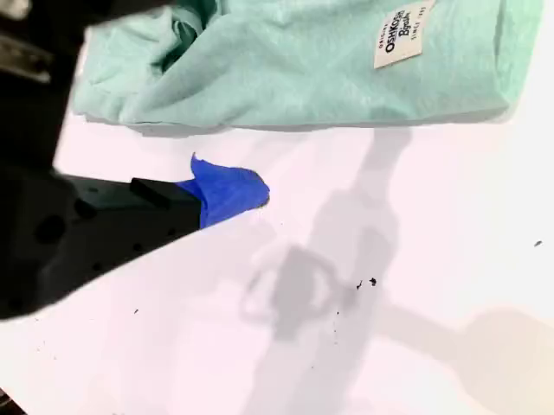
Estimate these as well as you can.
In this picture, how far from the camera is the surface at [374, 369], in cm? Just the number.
17.0

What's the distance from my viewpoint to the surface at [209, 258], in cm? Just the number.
22.6

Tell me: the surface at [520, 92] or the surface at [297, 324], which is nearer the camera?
surface at [520, 92]

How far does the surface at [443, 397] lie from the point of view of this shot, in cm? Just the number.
15.5

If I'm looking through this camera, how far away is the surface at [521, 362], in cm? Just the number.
14.1

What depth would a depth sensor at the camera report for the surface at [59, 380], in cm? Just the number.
29.6

